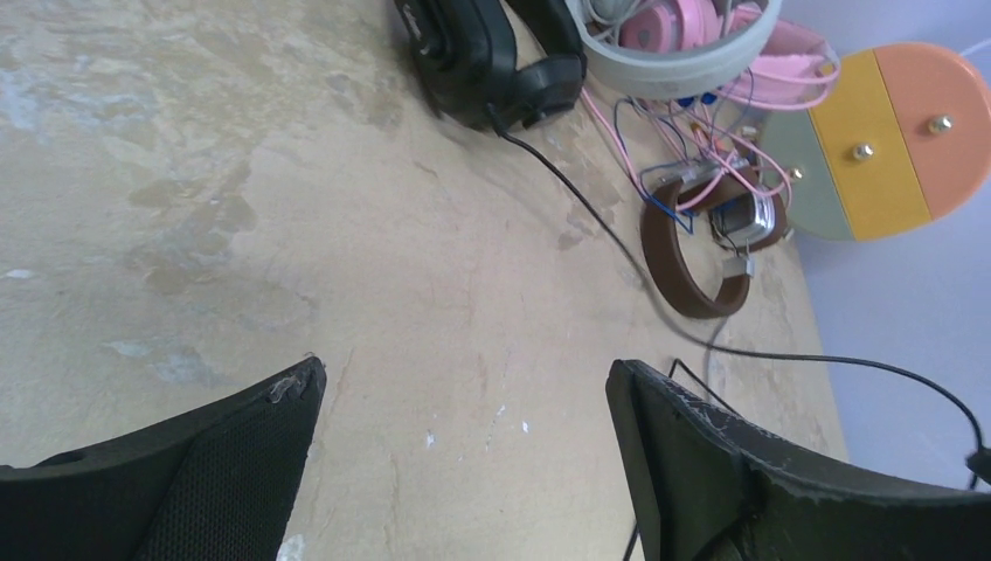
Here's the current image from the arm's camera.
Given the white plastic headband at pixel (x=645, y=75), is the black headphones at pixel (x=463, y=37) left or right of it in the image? left
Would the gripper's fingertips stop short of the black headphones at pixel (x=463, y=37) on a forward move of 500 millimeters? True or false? false
